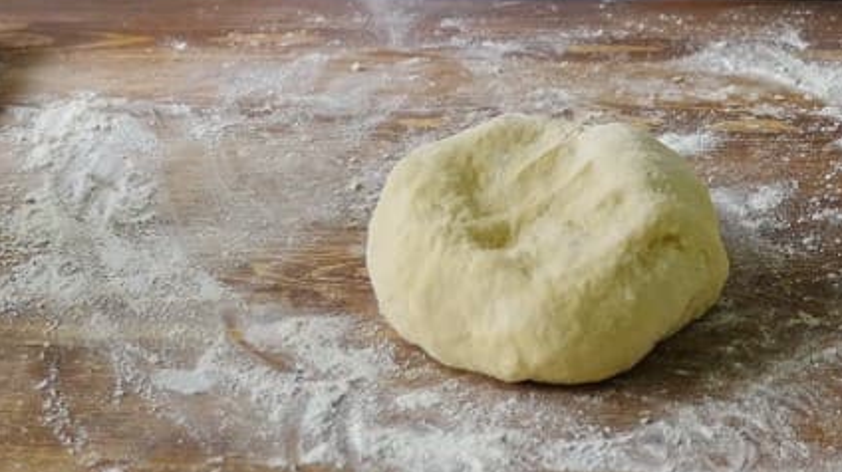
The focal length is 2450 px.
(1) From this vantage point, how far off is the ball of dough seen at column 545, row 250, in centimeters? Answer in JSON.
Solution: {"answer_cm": 116.8}
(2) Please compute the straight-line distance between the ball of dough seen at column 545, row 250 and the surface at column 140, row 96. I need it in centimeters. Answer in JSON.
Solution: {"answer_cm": 31.6}
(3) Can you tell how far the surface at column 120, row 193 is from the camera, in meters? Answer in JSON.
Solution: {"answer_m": 1.284}
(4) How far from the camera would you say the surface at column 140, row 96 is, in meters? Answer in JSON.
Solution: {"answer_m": 1.369}
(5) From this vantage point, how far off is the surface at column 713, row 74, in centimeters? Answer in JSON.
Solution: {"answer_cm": 137.8}
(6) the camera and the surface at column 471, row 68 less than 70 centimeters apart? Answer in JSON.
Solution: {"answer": false}
